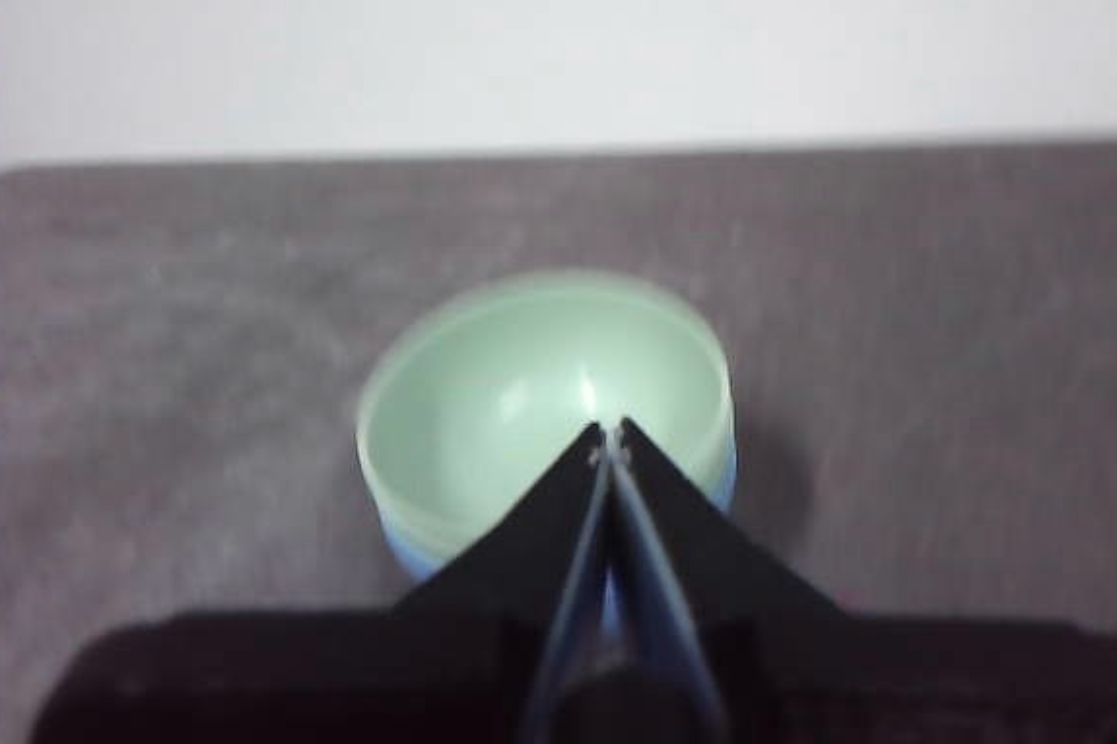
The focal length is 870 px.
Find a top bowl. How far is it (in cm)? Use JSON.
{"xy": [490, 385], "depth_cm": 38.0}
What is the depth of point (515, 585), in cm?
8.4
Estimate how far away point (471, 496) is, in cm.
37.4
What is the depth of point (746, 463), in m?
0.40
